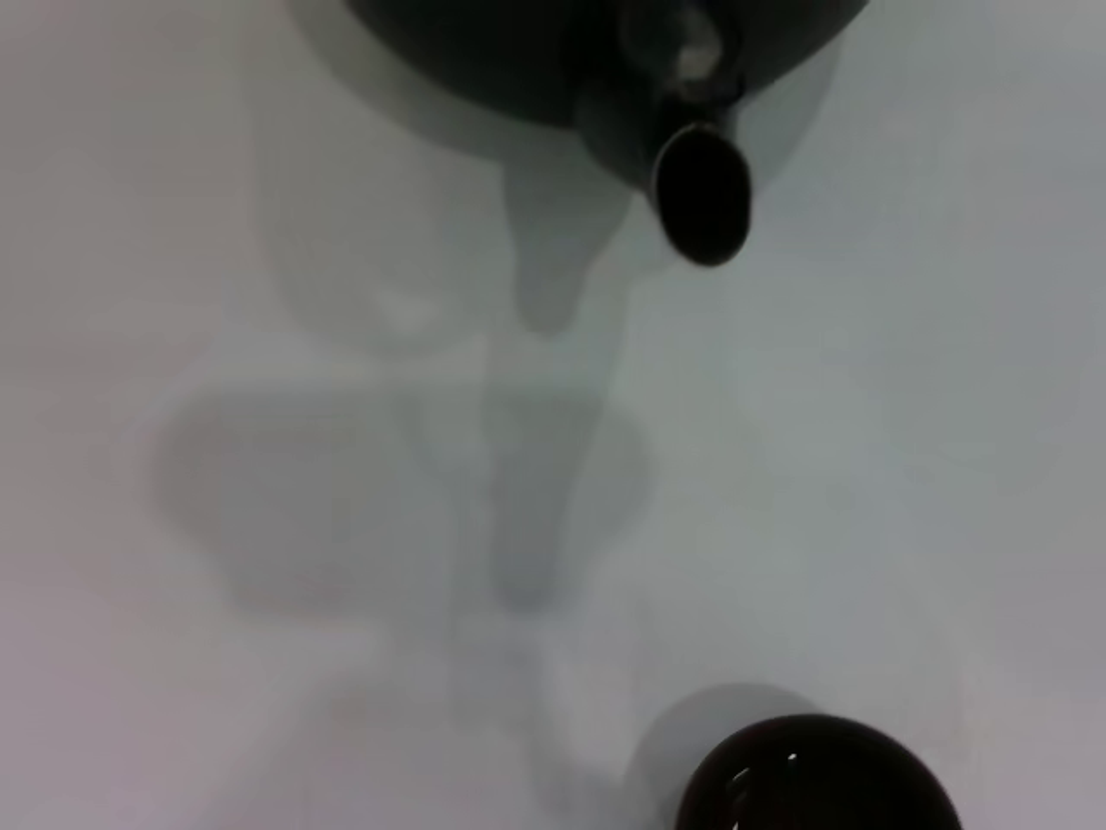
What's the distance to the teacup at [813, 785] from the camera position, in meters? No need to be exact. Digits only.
0.19

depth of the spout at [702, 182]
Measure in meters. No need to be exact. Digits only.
0.14

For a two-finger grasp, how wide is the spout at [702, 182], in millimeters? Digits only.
13

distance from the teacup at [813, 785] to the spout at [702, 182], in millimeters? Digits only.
115

